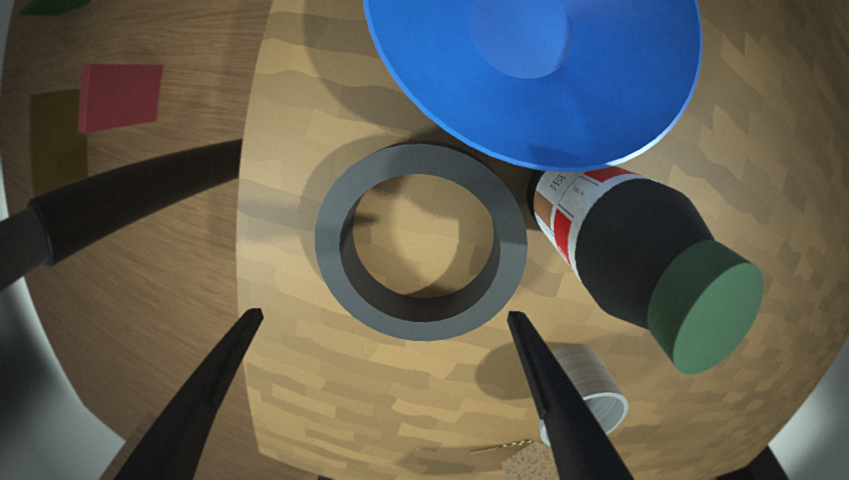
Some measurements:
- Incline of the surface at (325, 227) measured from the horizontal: 0°
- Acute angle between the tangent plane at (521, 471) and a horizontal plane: 90°
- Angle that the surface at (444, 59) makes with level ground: 53°
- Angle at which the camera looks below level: 68°
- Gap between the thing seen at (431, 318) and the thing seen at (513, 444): 6.0 in
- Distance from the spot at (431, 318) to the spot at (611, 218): 4.3 in
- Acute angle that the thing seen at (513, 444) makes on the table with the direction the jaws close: 20°
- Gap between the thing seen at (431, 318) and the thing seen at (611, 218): 0.3 in
